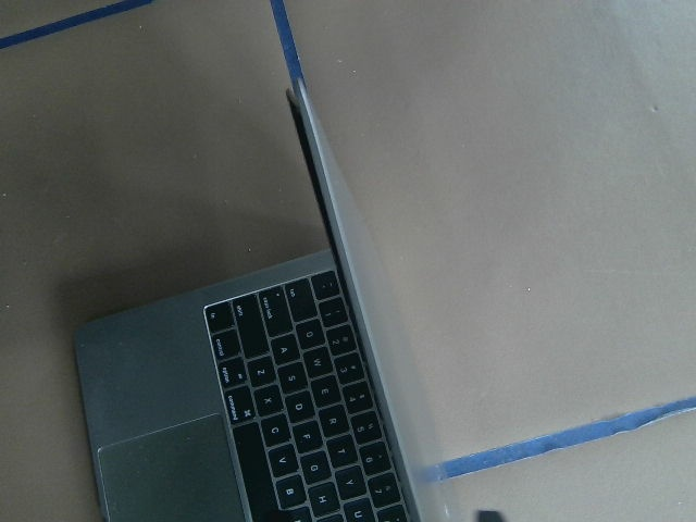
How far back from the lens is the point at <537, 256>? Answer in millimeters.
approximately 344 mm

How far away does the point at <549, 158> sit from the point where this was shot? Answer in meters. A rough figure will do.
approximately 0.36 m

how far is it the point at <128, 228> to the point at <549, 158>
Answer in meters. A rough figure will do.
approximately 0.31 m

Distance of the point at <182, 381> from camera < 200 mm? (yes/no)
no

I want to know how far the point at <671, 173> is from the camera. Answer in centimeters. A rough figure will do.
approximately 35 cm

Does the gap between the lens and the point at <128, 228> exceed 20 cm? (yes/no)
yes

